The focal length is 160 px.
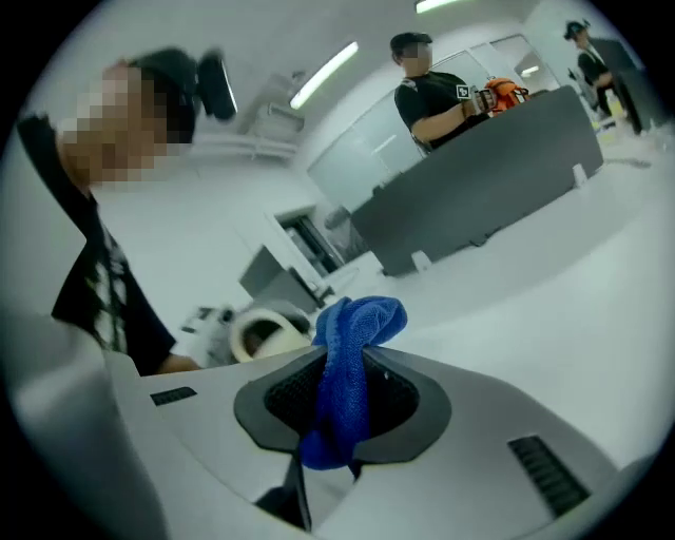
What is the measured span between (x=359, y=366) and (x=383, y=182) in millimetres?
1466

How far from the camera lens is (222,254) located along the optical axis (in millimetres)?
1345

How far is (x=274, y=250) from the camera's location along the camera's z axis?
1822 millimetres

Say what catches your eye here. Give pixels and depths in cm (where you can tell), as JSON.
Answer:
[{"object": "grey partition", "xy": [496, 179]}, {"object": "cloth", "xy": [349, 359], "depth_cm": 9.0}, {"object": "container", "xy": [264, 335]}]

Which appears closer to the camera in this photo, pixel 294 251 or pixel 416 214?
pixel 416 214

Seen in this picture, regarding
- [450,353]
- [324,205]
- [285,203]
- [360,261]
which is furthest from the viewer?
[324,205]

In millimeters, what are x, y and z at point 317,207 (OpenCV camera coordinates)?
(-479, -1179, 2836)

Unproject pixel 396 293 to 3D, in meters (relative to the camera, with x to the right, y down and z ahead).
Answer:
(0.149, 0.066, 0.440)

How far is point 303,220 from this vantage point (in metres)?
2.802

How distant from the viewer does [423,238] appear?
15.71 inches

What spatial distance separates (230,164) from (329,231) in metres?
1.802

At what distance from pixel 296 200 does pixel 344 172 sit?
904 millimetres

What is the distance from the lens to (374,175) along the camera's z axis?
222.4 cm

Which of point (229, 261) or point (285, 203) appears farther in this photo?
point (285, 203)

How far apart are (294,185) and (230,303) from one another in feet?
7.326

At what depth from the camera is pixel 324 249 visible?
2.911m

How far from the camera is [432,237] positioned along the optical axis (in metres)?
0.388

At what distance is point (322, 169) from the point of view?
2.449 meters
